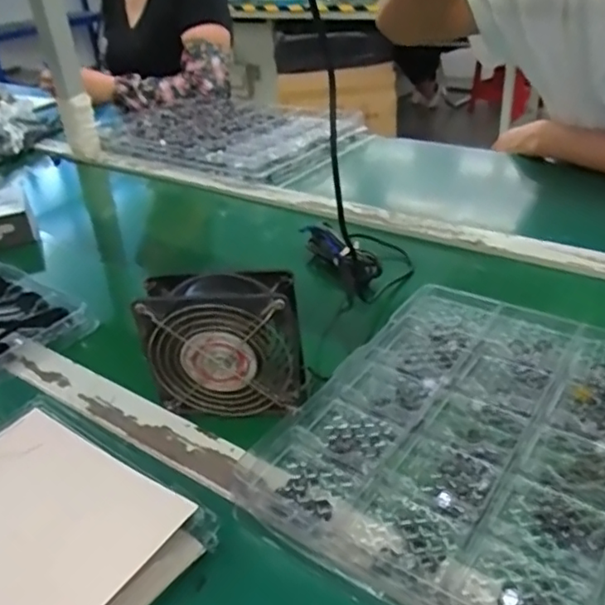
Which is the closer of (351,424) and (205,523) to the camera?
(205,523)

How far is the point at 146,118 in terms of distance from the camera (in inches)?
51.34

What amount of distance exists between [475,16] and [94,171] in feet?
2.482

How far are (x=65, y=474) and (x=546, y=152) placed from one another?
2.794ft

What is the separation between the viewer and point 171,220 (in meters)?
1.763

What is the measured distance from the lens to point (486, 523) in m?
0.374

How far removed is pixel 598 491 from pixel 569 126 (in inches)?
27.90

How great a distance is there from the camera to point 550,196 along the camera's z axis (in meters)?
1.031

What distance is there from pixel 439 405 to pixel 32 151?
1.110m

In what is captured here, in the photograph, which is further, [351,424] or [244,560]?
[351,424]

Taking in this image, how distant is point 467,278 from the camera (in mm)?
695

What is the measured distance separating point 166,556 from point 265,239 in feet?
1.728

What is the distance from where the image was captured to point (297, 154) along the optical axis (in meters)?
1.043

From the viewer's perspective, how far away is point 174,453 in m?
0.470

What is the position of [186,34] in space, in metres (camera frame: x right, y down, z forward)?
(-0.292, -0.673, 1.527)

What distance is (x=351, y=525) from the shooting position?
0.381 metres

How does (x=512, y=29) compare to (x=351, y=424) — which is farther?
(x=512, y=29)

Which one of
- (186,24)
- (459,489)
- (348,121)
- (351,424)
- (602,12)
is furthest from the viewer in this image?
(186,24)

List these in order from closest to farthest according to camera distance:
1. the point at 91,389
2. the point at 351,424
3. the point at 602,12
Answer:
the point at 351,424 → the point at 91,389 → the point at 602,12

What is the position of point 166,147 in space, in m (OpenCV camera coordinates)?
(-0.252, -0.285, 1.123)

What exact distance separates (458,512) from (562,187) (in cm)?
79.2

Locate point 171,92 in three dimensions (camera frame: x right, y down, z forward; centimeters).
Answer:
(-31.7, -50.7, 146.7)

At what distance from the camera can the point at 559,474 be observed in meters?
0.411
